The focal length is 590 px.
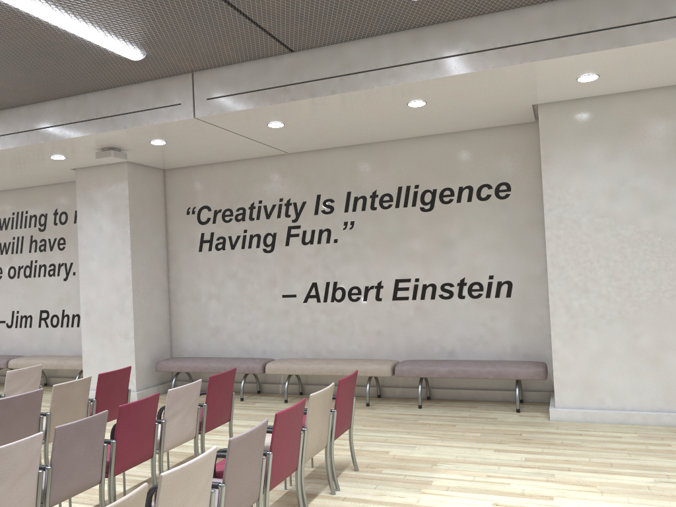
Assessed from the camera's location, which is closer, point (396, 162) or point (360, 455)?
point (360, 455)

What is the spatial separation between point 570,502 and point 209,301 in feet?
20.2

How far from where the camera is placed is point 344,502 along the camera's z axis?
14.7ft

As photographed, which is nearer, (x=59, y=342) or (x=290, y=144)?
(x=290, y=144)

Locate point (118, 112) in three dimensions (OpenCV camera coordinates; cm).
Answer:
(-253, -163, 675)

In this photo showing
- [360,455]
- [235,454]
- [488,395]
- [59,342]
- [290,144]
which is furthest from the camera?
[59,342]

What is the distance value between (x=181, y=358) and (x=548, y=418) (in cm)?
526

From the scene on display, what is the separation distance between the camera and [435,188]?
7821mm

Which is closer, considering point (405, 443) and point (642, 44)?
point (642, 44)

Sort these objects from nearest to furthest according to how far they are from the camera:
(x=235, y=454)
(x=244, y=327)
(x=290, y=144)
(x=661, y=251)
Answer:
(x=235, y=454) < (x=661, y=251) < (x=290, y=144) < (x=244, y=327)

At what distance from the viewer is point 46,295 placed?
33.8 ft

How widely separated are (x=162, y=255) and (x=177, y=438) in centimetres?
493

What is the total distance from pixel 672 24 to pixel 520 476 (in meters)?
3.88

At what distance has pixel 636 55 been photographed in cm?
507

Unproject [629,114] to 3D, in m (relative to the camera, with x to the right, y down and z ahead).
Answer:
(3.09, -1.48, 6.21)

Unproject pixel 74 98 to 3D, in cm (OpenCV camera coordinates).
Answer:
(-315, -186, 700)

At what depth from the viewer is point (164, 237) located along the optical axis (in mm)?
9338

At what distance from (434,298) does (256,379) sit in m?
2.89

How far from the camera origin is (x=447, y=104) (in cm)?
634

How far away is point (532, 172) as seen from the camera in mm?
7376

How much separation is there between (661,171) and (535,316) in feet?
7.38

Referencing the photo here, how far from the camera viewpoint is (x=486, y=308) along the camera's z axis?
24.8ft

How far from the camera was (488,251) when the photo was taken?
7.56 meters
